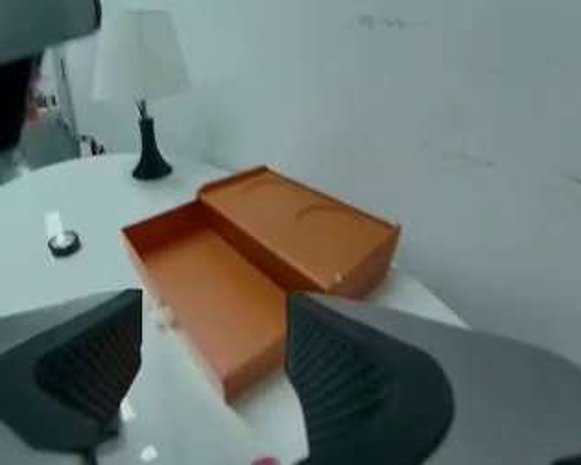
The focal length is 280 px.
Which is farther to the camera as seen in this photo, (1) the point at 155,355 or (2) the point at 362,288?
(2) the point at 362,288

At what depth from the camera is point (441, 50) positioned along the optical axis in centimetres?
27.5

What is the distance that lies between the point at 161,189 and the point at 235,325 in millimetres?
360

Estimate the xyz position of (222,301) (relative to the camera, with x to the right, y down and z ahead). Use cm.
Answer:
(-7.5, 8.1, 32.2)

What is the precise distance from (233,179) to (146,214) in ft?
0.571

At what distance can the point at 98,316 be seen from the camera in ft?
0.227

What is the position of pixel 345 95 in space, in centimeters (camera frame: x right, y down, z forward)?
(8.8, -19.1, 37.8)

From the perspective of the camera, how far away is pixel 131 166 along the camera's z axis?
60.8cm

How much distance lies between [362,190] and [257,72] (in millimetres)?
286

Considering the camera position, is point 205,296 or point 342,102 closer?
point 205,296

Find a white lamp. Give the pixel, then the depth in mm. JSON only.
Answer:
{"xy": [139, 63], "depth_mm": 366}

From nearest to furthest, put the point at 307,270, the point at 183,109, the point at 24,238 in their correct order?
the point at 307,270, the point at 24,238, the point at 183,109

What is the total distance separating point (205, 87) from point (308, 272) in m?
0.518

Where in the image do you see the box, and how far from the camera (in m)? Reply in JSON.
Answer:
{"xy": [213, 298], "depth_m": 0.325}

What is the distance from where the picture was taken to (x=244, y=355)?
0.275 m

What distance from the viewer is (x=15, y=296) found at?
0.843 ft

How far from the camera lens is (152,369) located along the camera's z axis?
244mm

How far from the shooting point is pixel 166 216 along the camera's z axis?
0.364 meters

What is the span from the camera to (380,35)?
30.7 centimetres
